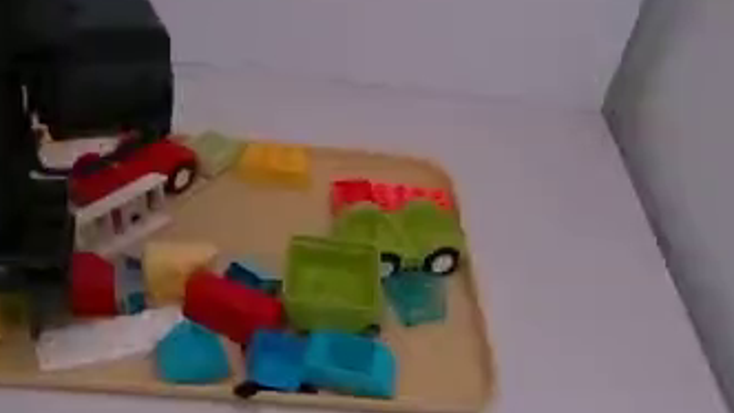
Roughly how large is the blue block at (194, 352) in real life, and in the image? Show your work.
Physical size ≈ 4.3 cm
Opposite edges: (155, 352), (224, 352)
Size in the image = 224 − 155 = 69 px
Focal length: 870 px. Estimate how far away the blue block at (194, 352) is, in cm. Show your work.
Distance = focal length × physical size ÷ size in the image = 870 × 4.3 ÷ 69 = 54.2 cm
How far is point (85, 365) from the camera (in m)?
0.541
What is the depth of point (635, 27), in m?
0.838
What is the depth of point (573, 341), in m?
0.625
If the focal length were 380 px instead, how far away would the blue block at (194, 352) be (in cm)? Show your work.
Distance = focal length × physical size ÷ size in the image = 380 × 4.3 ÷ 69 = 23.7 cm
